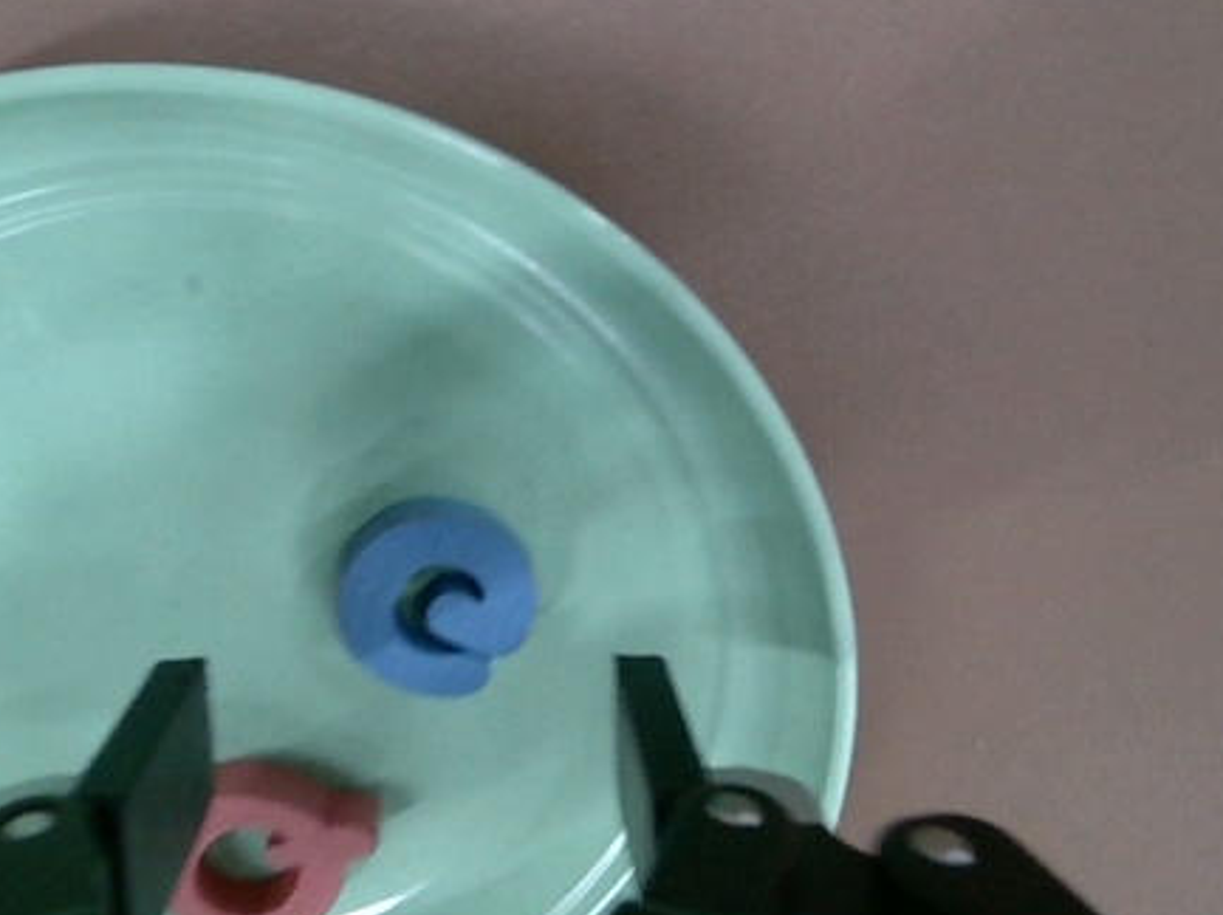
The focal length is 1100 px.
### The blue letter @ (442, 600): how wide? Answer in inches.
1.2

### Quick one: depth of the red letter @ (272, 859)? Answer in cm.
18.5

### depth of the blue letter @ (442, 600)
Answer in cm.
17.3

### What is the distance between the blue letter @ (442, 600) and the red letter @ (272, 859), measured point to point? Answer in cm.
5.7

